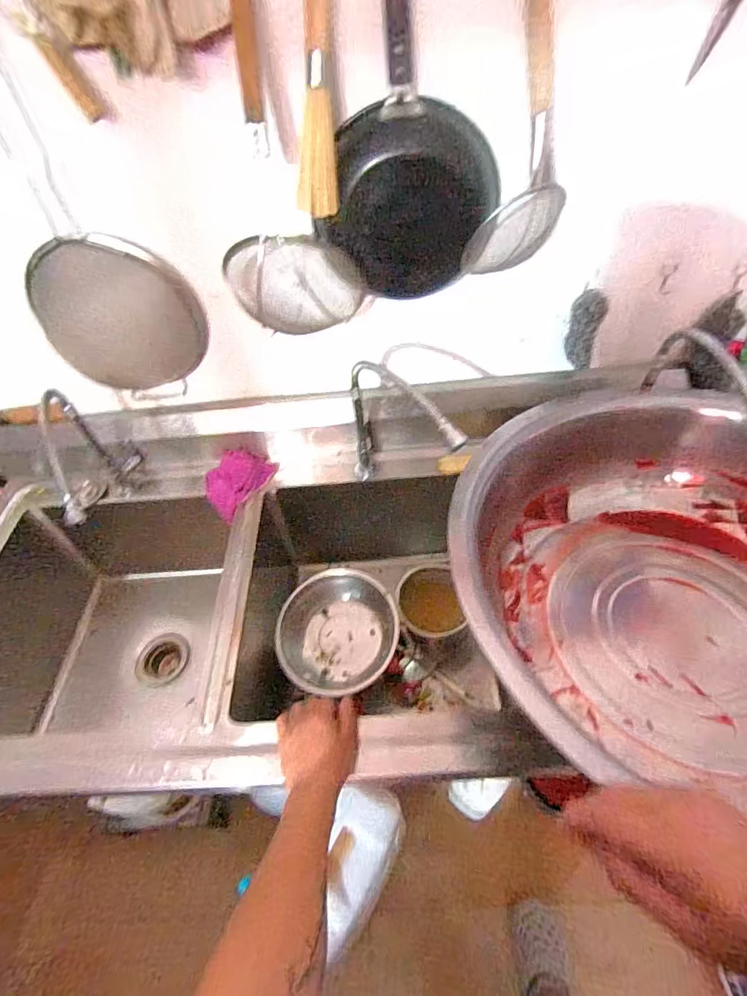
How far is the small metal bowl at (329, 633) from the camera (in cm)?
92.0
